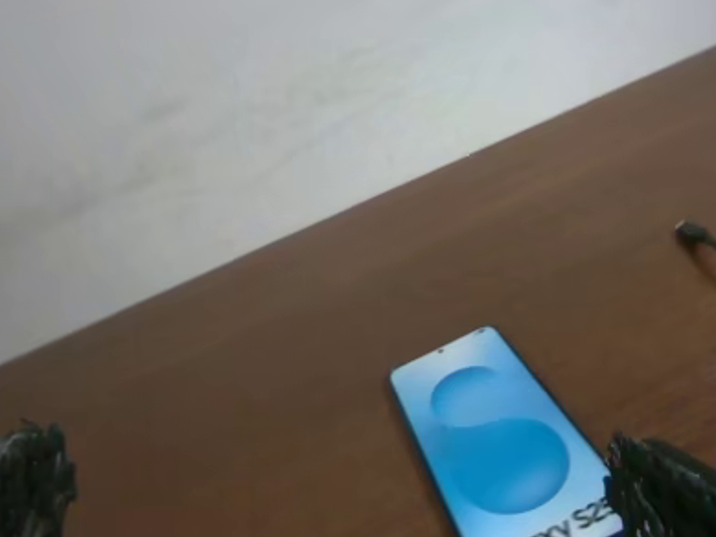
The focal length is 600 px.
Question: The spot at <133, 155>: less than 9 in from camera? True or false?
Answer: false

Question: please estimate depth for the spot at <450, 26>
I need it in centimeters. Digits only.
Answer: 58.3

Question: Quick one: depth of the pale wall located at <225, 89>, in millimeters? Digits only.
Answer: 567

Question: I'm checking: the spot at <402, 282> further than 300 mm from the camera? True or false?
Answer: true

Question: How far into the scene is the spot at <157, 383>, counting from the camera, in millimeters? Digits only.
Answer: 492

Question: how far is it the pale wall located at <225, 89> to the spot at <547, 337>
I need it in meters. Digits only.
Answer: 0.380

